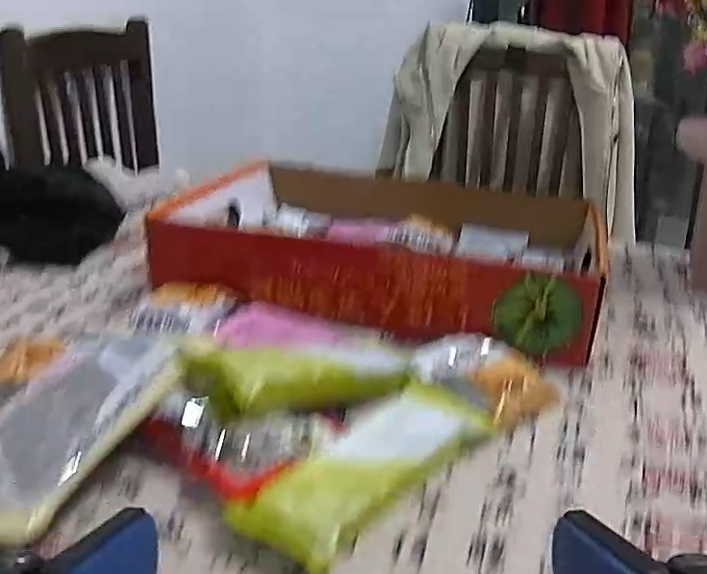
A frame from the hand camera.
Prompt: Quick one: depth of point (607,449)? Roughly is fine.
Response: 14 inches

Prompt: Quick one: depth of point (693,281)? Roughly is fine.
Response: 24 inches

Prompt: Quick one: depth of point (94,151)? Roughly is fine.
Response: 48 inches

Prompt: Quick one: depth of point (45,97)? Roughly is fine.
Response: 42 inches

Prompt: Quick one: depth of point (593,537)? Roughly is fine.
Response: 4 inches

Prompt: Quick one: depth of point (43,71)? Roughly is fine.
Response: 42 inches

